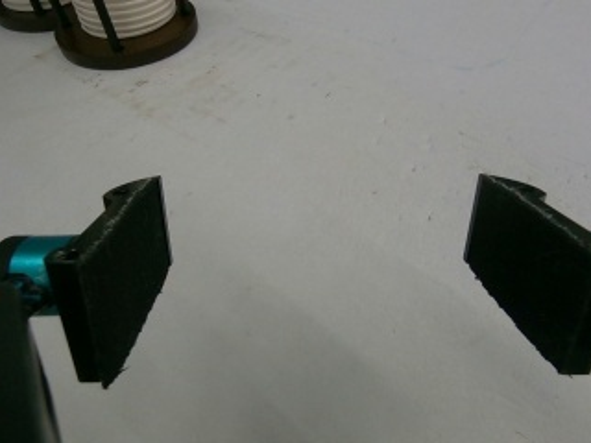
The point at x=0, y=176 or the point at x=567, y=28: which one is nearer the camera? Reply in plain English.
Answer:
The point at x=0, y=176 is closer.
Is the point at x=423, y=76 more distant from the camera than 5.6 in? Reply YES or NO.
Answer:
YES
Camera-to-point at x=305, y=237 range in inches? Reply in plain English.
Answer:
Maybe 7.3 in.
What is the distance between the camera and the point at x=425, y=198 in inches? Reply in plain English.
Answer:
Its depth is about 7.9 in.
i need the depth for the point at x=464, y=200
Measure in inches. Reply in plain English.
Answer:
The camera is 7.8 in from the point at x=464, y=200.
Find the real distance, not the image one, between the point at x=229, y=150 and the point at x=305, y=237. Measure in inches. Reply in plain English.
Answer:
Approximately 2.9 in.
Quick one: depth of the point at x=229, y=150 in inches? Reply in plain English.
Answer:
That's 8.8 in.
